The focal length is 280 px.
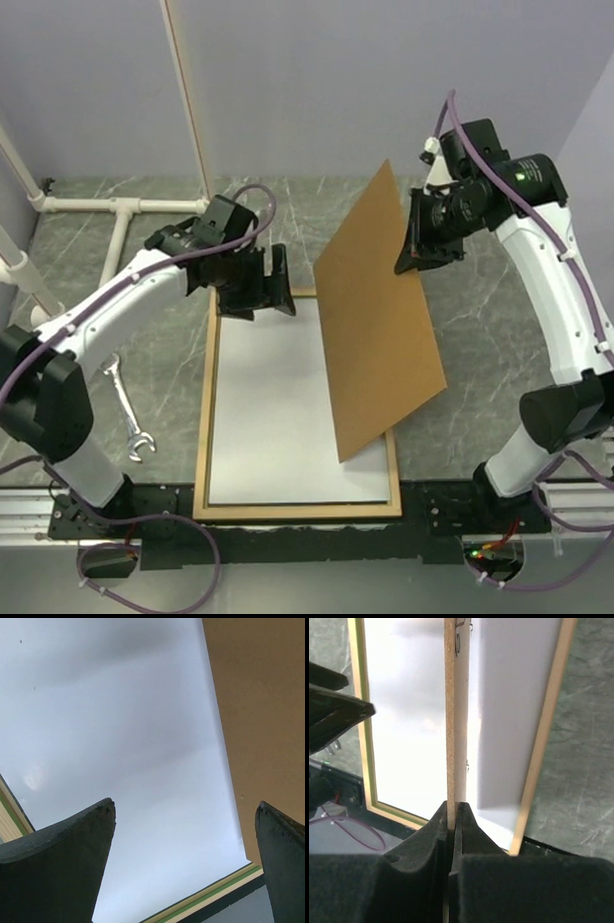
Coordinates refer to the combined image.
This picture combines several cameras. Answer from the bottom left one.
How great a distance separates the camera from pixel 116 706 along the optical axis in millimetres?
259

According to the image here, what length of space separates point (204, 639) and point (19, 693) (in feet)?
0.542

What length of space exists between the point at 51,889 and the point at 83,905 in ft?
0.098

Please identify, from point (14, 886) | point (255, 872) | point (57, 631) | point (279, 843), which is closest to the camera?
point (14, 886)

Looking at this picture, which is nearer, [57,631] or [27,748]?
[57,631]

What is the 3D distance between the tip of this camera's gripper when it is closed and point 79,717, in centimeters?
14.7

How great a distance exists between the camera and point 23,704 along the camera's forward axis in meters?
0.233

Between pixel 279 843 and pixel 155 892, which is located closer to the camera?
pixel 279 843

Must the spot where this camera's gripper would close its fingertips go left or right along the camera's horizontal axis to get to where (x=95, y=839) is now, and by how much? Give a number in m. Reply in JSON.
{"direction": "left", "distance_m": 0.042}

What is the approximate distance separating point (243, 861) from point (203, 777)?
18.0cm

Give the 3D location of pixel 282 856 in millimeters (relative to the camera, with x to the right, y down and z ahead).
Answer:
(48, 32, 95)

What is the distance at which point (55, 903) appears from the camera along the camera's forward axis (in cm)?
9.1

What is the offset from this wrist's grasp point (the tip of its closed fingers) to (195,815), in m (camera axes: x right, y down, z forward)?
(0.039, 0.039, 0.201)

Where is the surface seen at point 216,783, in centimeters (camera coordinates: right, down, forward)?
(8.1, 1.5, 33.7)

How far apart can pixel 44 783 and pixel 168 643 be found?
0.169 metres

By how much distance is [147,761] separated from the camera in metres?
0.294

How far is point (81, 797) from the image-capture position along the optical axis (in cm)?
28.5

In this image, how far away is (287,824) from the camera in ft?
0.315

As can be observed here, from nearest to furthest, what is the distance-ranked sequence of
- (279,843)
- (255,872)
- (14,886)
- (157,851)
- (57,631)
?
(14,886) < (279,843) < (57,631) < (157,851) < (255,872)

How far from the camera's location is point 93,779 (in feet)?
0.926

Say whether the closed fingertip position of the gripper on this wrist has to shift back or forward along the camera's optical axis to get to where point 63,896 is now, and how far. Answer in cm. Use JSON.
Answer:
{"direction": "back", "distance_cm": 5.2}

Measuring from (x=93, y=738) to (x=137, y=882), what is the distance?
20.0cm

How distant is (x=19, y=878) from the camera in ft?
0.244

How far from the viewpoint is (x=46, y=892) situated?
8.6 cm

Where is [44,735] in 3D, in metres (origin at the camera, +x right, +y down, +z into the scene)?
(-0.089, -0.030, 0.248)

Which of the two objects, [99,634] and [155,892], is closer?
[99,634]

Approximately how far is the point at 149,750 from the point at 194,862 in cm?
18.6
